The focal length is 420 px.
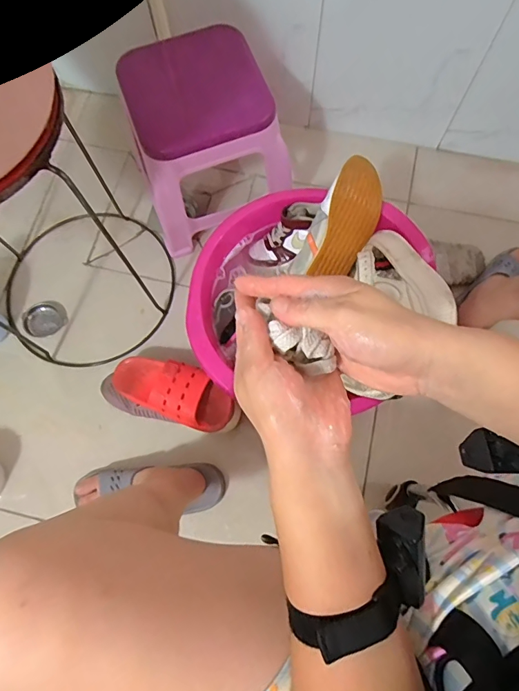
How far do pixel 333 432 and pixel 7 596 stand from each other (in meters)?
0.251

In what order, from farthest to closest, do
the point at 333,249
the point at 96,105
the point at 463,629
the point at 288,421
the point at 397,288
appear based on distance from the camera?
the point at 96,105 > the point at 333,249 > the point at 397,288 > the point at 463,629 > the point at 288,421

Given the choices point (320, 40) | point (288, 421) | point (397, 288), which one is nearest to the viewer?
point (288, 421)

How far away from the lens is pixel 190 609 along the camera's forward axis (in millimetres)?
317

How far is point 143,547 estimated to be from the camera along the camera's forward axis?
0.341 meters

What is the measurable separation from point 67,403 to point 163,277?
317 millimetres

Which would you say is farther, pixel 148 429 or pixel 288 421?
pixel 148 429

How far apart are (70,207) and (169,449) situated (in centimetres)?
58.8

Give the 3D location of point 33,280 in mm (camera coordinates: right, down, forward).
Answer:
(-485, -140, 907)

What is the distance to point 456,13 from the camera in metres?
0.663

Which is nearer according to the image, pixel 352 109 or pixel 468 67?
pixel 468 67

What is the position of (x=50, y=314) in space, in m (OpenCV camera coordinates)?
(-0.434, -0.064, 0.876)

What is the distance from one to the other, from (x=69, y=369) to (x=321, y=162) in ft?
2.294

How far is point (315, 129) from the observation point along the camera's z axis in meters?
0.982

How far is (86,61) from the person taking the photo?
98.3cm

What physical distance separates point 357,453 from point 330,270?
340 millimetres

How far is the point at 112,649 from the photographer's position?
28.7cm

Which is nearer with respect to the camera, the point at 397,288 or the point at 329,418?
the point at 329,418

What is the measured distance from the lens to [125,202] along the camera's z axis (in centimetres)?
95.1

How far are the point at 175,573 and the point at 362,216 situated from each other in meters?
0.584

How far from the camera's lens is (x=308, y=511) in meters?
0.269

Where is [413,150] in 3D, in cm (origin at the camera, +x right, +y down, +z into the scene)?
(34.7, -43.9, 95.3)

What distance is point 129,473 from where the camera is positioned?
2.400 feet
